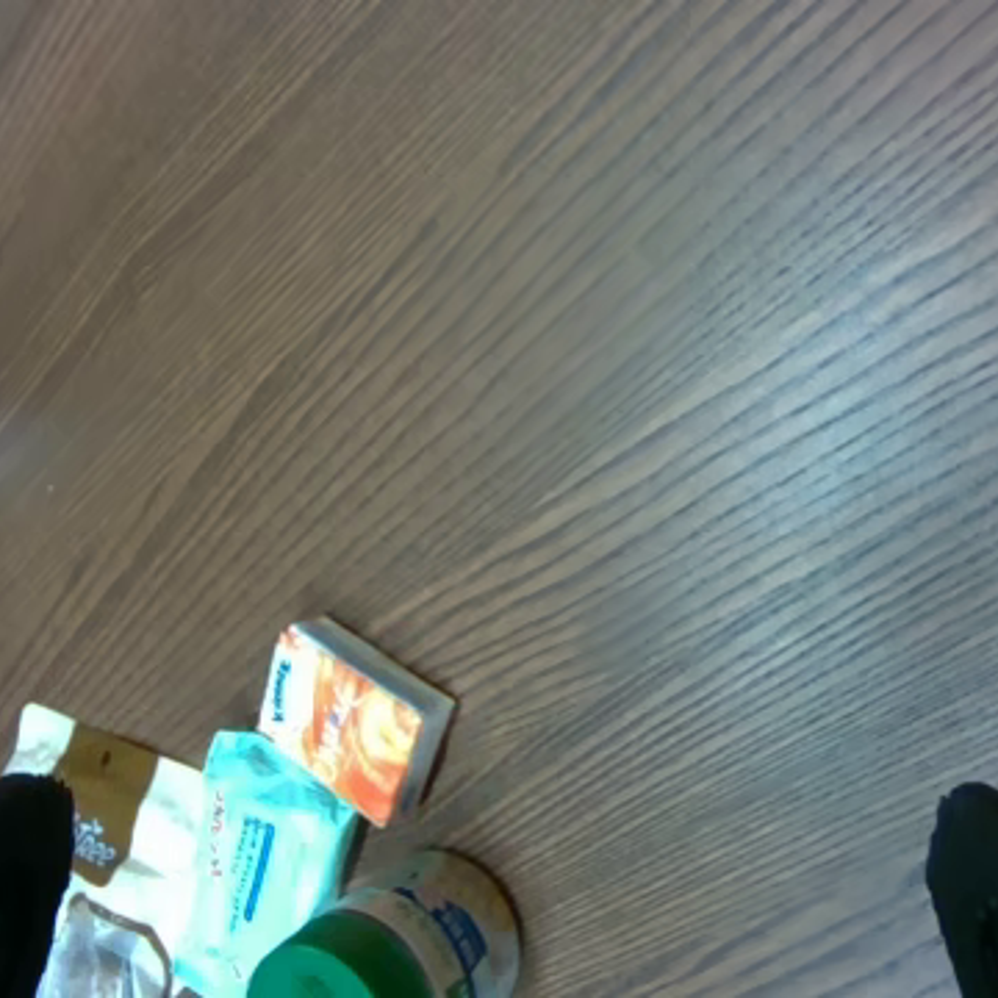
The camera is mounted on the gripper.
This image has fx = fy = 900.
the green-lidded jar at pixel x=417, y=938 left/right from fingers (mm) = left: 31
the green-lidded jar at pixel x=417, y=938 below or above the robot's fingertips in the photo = below
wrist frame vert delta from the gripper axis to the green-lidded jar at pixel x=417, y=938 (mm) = down: 197
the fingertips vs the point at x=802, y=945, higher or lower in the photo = higher
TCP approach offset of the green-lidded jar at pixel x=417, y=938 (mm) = 146
